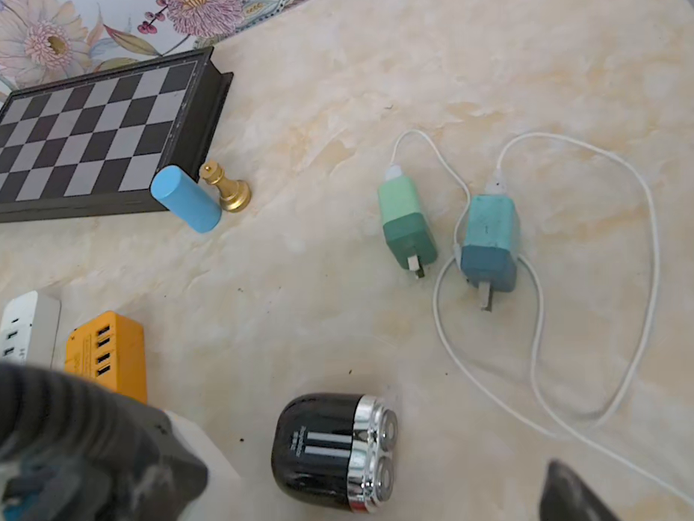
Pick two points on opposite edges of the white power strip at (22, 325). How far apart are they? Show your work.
True span ≈ 5.0 cm
Edges: (0, 322), (56, 332)
Span in pixels = √((56 − 0)² + (332 − 322)²) = 57 px
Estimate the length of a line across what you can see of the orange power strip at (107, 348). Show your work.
True span ≈ 6.5 cm
Edges: (71, 333), (145, 365)
Span in pixels = √((145 − 71)² + (365 − 333)²) = 81 px
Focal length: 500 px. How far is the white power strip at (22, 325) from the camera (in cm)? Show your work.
Distance = focal length × true span / span in pixels = 500 × 5.0 / 57 = 43.9 cm
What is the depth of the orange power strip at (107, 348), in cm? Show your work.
Distance = focal length × true span / span in pixels = 500 × 6.5 / 81 = 40.1 cm
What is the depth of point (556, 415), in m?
0.275
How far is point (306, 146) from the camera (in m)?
0.448
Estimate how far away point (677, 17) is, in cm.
36.6
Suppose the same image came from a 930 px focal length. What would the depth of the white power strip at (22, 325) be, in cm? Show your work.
Distance = focal length × true span / span in pixels = 930 × 5.0 / 57 = 81.6 cm
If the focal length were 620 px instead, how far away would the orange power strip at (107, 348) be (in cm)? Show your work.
Distance = focal length × true span / span in pixels = 620 × 6.5 / 81 = 49.8 cm
